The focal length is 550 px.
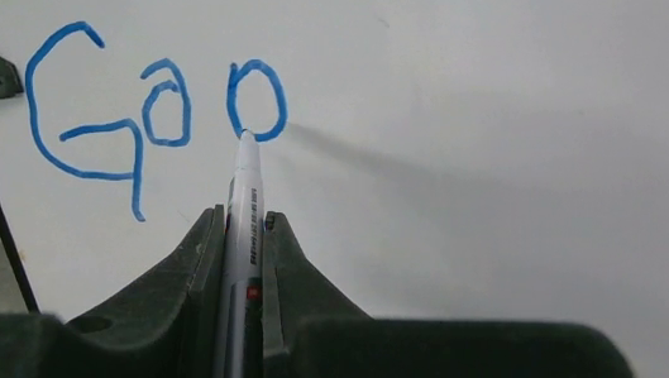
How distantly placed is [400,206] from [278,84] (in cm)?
7.1

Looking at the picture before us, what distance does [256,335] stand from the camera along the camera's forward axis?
9.7 centimetres

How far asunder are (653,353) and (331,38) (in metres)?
0.20

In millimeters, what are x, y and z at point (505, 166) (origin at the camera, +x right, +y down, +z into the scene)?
(65, -9, 222)

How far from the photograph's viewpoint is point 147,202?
22.9 centimetres

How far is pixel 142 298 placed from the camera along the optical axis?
0.275 feet

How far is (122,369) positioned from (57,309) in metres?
0.25

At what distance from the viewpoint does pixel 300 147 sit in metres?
0.22

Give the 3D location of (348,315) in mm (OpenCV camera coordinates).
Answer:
(2, 18, 81)

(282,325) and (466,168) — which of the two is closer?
(282,325)

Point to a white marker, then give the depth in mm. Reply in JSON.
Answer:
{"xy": [243, 202], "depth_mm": 141}

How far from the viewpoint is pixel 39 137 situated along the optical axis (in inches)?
8.45

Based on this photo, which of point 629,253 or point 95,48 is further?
point 629,253

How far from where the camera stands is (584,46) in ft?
0.66

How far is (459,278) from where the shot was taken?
245mm

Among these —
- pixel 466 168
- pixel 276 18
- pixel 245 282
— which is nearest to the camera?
pixel 245 282

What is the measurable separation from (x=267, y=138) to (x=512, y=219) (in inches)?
4.11

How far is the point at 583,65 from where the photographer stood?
8.07 inches
